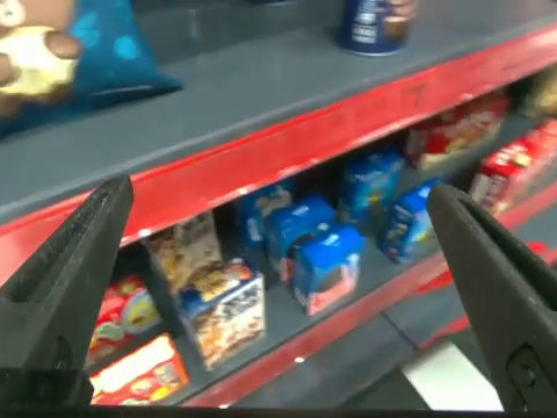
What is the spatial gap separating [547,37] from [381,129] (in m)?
0.305

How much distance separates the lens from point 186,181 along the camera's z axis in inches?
10.33

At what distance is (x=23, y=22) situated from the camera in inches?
8.80

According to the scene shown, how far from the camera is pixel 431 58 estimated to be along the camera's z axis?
0.387 meters

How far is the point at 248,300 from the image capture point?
518 mm

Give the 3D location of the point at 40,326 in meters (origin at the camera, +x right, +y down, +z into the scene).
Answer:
(-0.046, 0.023, 0.068)

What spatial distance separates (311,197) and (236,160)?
0.375 m

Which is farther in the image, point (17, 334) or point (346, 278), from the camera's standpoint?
point (346, 278)

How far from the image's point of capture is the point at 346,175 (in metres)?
0.712

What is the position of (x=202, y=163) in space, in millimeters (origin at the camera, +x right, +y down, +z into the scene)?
(-54, -32, 264)

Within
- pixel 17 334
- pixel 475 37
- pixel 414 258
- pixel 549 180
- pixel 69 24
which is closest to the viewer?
pixel 17 334

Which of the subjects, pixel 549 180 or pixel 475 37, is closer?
pixel 475 37

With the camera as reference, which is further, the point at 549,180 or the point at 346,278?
the point at 549,180

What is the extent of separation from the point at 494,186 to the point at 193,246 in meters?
0.595

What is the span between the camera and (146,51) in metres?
0.283

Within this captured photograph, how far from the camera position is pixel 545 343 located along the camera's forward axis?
0.257ft

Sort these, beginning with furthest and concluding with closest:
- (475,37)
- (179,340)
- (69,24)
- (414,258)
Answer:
(414,258), (179,340), (475,37), (69,24)

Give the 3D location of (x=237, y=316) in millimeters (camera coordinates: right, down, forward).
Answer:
(-58, 150, 523)

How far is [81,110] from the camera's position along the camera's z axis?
0.284 m

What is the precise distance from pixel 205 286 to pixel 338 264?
0.201 metres

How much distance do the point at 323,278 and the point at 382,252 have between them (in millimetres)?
206

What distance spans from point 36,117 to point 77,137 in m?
0.033

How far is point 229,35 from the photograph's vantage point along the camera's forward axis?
409 mm
